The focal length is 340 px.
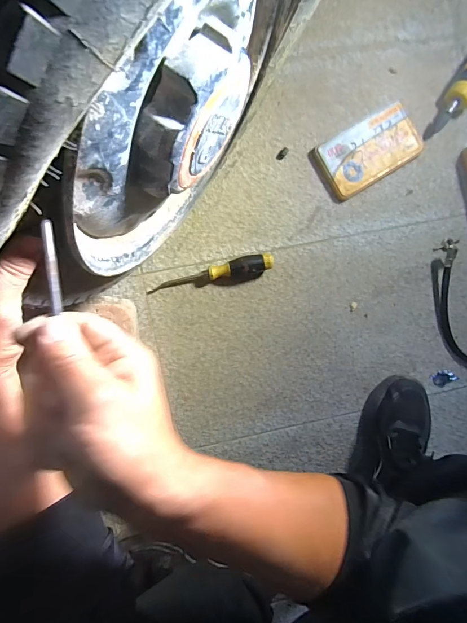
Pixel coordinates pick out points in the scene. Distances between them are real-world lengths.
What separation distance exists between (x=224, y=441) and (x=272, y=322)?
21.4cm

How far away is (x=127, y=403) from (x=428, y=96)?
2.267 feet

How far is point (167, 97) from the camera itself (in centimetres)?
25.1

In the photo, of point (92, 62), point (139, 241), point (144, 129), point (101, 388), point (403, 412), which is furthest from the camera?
point (403, 412)

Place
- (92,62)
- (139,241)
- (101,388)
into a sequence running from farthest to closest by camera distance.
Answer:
(139,241)
(101,388)
(92,62)

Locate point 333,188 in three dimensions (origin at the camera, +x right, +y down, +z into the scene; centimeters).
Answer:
(16.6, -20.3, 57.0)

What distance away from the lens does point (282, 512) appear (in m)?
0.239

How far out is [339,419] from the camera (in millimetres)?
595

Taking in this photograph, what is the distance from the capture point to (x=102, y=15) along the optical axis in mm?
117

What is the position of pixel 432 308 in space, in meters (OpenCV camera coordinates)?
(0.343, -0.005, 0.593)

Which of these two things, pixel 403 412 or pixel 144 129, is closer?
pixel 144 129

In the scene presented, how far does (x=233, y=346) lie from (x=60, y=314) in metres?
0.385

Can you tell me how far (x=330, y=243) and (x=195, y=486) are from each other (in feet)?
1.556

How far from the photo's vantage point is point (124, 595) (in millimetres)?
282

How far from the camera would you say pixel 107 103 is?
0.681 feet

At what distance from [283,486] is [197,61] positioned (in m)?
0.309

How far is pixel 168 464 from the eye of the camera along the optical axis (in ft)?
0.646

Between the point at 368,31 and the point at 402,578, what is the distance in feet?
2.366

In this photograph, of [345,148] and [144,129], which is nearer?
[144,129]

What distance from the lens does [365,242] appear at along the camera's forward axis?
586 millimetres

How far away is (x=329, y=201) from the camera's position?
0.575 meters

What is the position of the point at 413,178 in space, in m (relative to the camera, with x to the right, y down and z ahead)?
(0.305, -0.226, 0.584)

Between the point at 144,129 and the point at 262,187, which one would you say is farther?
the point at 262,187
